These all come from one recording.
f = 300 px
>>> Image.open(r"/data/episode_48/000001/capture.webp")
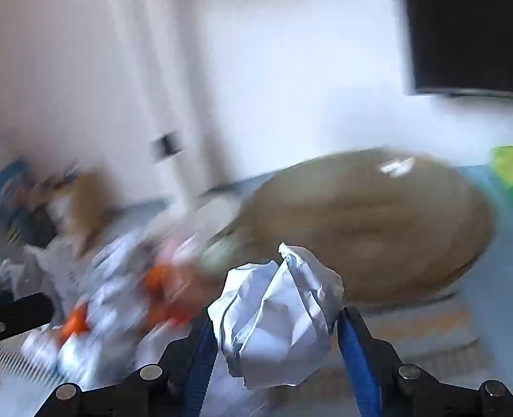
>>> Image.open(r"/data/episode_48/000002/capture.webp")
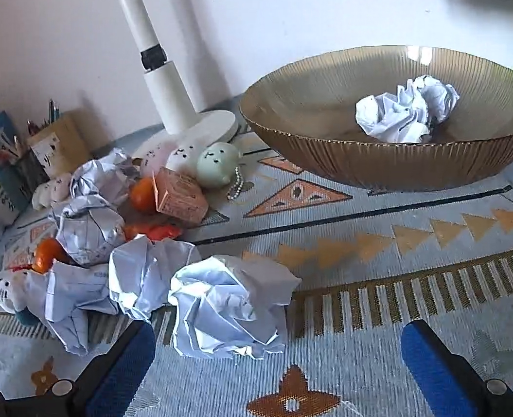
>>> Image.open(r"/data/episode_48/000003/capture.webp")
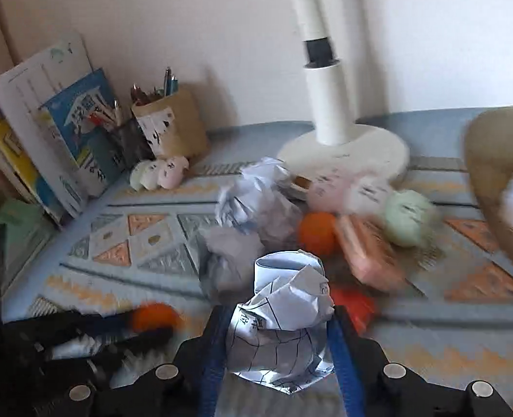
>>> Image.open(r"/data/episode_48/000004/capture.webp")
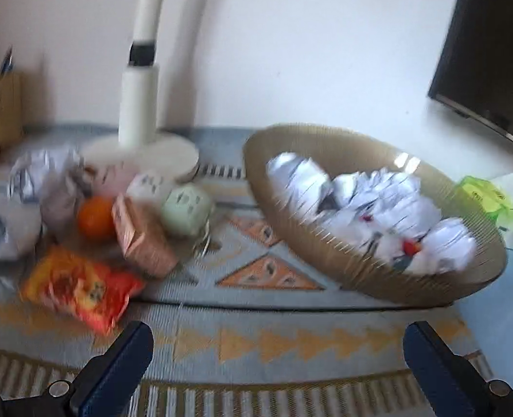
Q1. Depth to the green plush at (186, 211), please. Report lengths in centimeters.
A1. About 23.7 cm.

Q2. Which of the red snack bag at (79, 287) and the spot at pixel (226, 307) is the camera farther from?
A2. The spot at pixel (226, 307).

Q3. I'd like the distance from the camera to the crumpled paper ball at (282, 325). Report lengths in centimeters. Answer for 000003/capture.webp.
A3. About 10.9 cm.

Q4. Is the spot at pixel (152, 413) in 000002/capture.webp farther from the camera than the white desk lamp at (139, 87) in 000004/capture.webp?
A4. No.

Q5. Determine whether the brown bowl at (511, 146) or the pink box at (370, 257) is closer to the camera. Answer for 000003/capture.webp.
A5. The pink box.

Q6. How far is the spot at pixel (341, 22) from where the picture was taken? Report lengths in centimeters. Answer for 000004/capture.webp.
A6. About 34.9 cm.

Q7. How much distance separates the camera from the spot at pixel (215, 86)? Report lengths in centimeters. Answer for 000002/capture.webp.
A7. About 44.4 cm.

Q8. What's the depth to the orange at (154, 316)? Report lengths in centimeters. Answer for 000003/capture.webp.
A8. About 19.1 cm.

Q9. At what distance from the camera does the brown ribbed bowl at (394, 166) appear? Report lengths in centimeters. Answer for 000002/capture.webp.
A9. About 14.7 cm.

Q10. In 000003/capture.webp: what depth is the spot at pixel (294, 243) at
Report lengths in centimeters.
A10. About 24.3 cm.

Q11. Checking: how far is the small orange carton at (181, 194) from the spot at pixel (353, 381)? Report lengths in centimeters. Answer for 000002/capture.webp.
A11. About 18.3 cm.

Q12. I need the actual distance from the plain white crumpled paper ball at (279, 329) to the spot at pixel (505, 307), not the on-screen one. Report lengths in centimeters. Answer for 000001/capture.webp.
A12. About 26.6 cm.

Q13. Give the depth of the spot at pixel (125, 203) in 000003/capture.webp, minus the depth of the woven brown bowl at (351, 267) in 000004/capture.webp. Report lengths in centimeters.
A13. 28.0 cm.

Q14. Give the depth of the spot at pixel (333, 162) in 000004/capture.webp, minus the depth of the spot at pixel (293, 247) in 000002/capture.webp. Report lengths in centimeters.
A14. 16.4 cm.

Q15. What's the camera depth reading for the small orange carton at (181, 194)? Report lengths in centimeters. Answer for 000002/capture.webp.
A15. About 23.7 cm.

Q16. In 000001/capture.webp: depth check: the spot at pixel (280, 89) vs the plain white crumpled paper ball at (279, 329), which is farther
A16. The spot at pixel (280, 89).

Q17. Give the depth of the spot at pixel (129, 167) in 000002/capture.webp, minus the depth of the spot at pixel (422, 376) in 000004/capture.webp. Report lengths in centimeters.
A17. 23.6 cm.

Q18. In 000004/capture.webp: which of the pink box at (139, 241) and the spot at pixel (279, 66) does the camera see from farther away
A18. The spot at pixel (279, 66).

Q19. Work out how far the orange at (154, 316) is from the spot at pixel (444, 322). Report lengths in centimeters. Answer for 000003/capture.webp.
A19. About 20.2 cm.

